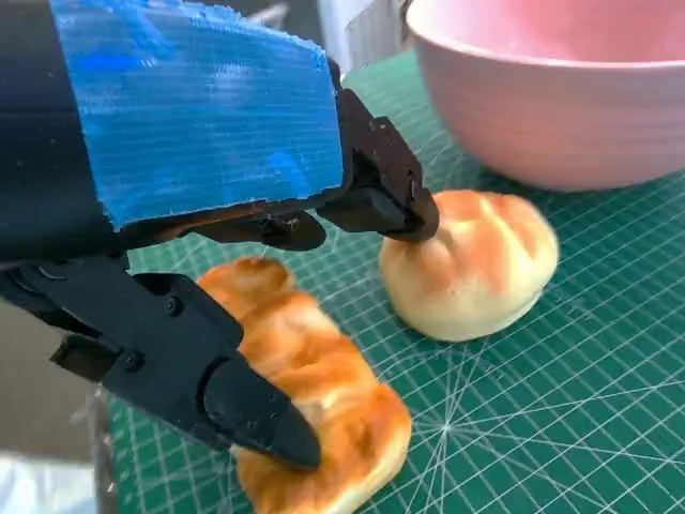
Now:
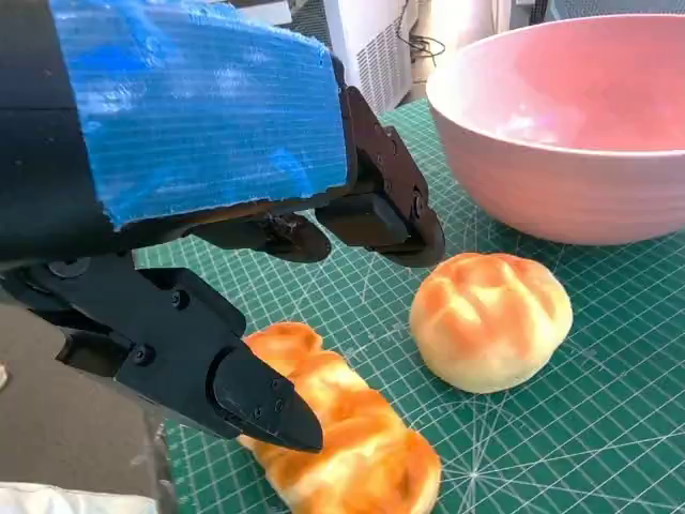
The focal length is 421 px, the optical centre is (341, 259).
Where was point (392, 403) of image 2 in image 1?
[361, 351]
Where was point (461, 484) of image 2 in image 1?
[432, 437]
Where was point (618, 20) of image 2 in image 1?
out of view
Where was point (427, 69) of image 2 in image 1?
hidden
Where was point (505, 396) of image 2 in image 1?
[484, 346]
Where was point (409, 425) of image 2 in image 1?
[378, 375]
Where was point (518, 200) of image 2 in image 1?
[505, 133]
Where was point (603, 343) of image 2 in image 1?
[592, 291]
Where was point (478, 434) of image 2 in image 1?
[453, 384]
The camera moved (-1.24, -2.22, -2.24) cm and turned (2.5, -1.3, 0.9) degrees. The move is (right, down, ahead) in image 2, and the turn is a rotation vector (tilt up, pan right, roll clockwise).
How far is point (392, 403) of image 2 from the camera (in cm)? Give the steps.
In image 1: (361, 351)
Lens distortion: small
Corrected for the turn = (361, 351) rotated by (-2.5, 1.3, -0.9) degrees = (372, 370)
Parallax in y = 370 - 403 = -33 px
Pixels from centre = 370 - 259 = 111 px
Depth = (focal length * move down - pixels from centre * move ahead) / parallax = (421 * (-2.22) - 111 * (-2.24)) / (-33) = (-934.62 - (-248.64)) / (-33) = -685.98 / (-33) = 20.8 cm
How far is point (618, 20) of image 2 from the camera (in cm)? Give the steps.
In image 1: out of view, so can't triangulate
Estimated depth ~ 29.3 cm
